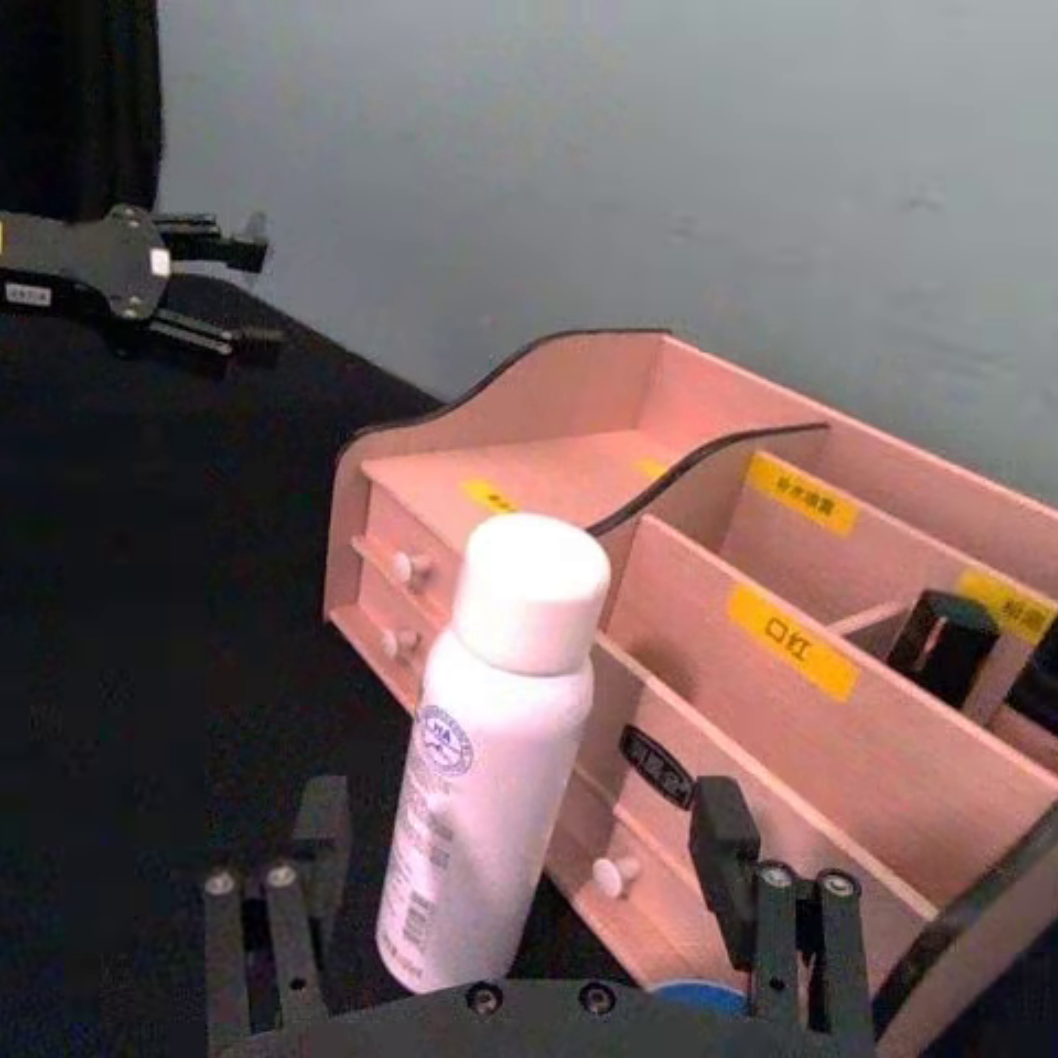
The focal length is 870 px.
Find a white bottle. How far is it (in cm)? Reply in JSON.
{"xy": [510, 677], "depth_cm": 20.3}
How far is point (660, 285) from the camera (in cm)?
53.8
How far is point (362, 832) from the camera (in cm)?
30.8
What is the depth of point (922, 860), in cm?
25.6
